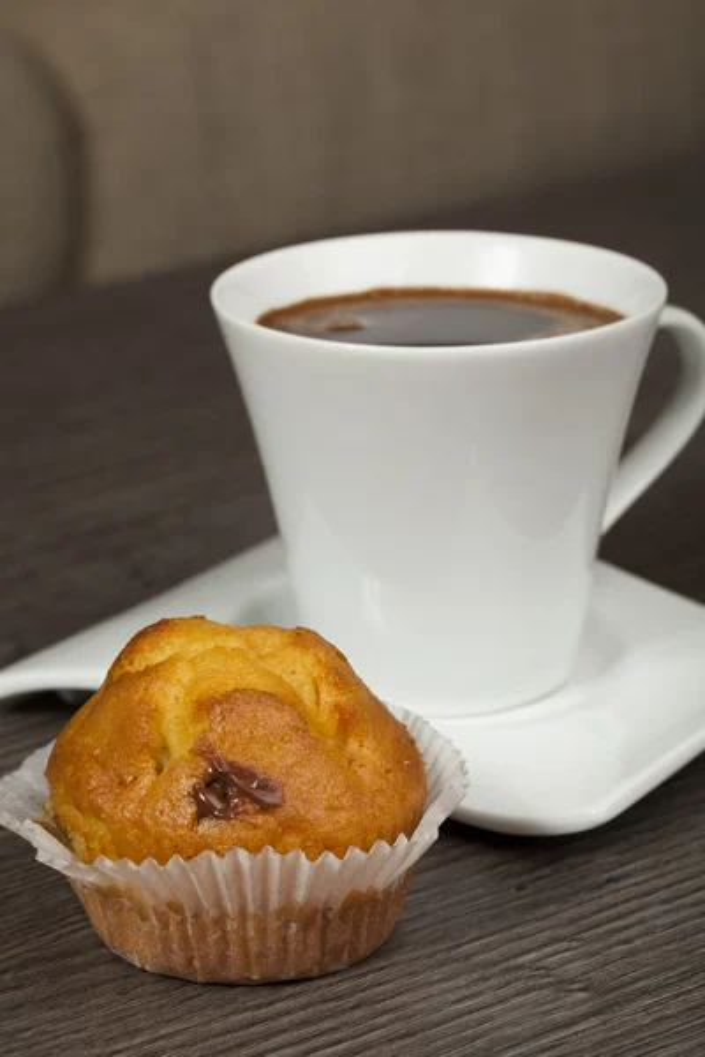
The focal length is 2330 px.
[request] What gripper opening do I need for the muffin seen at <240, 804>? I need it in cm.
[reply] Approximately 7.0 cm.
[request] Which one is more in the foreground, the black coffee seen at <437, 316> or the muffin seen at <240, 804>?
[reply] The muffin is closest.
[request] Range to the cup rim seen at <436, 349>? I need it in cm.
[reply] Its depth is about 40.4 cm.
[request] How long do you think the black coffee seen at <437, 316> is? I need it in cm.
[reply] Best guess, 7.0 cm.
